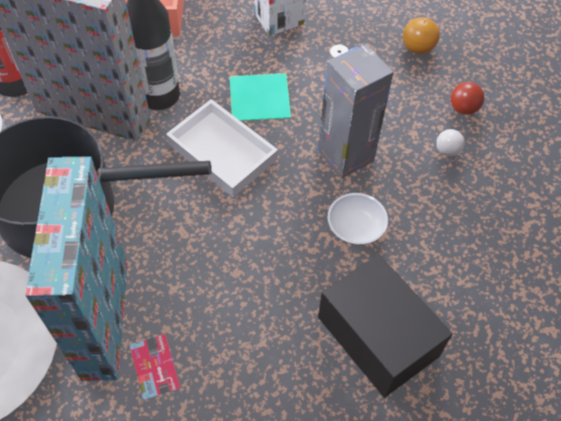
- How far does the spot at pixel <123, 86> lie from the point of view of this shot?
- 43.9 inches
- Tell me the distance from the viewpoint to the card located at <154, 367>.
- 40.2 inches
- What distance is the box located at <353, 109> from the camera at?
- 41.4 inches
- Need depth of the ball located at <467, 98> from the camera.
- 48.6 inches
